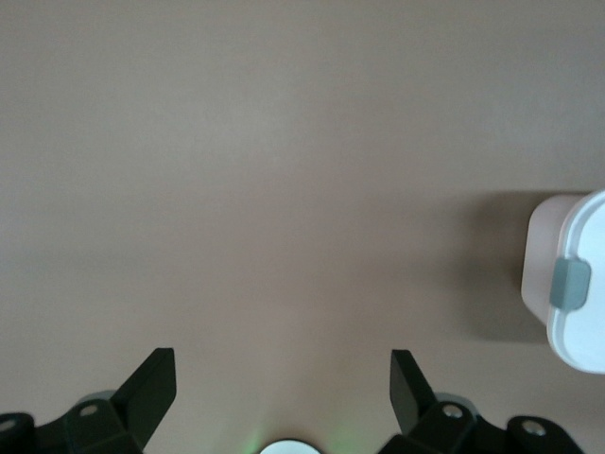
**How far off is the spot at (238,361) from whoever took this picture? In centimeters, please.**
66.7 cm

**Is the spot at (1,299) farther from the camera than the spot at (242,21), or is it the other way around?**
the spot at (1,299)

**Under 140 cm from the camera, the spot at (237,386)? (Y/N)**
Y

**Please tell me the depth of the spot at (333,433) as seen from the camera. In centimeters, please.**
67.9 cm

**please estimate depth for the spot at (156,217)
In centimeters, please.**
63.0 cm

